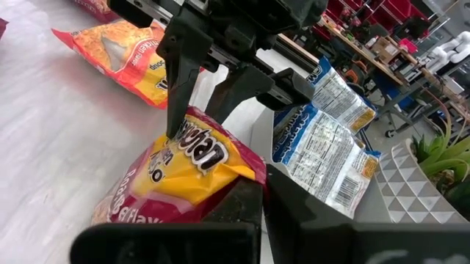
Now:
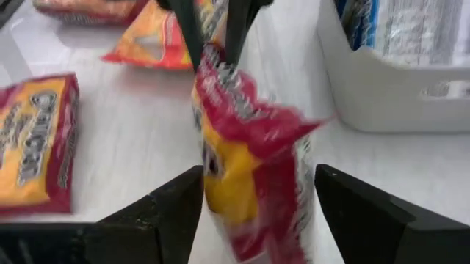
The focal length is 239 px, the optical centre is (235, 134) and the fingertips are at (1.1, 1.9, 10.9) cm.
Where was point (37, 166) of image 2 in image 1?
out of view
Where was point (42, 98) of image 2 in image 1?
out of view
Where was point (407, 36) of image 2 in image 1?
[308, 169]
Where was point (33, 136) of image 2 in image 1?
out of view
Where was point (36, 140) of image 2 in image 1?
out of view
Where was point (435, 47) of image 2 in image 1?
[320, 186]
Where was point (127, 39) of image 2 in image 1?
[95, 35]
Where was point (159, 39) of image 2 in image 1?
[126, 54]
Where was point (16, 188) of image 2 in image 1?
out of view
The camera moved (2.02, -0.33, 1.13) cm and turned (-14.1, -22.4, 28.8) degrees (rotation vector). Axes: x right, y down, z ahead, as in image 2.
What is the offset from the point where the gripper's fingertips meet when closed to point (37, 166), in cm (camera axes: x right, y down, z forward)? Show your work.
Match in image 1: out of view, so can't triangulate
Estimated depth ≈ 17.8 cm
Right of the camera ≈ -15.0 cm
Down from the camera ≈ 2.5 cm
Offset = (right, down, depth) − fingertips = (-15.0, 2.5, 17.8) − (1.1, 1.9, 10.9) = (-16.1, 0.6, 6.9) cm
Is that point where the fingertips would close? no
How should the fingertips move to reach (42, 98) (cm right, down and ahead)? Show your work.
Match in image 1: out of view, so can't triangulate
Estimated depth ≈ 21.7 cm
Right of the camera ≈ -17.8 cm
Down from the camera ≈ -3.3 cm
Offset = (right, down, depth) − fingertips = (-17.8, -3.3, 21.7) − (1.1, 1.9, 10.9) = (-18.9, -5.2, 10.8) cm
Is that point where the fingertips would close? no
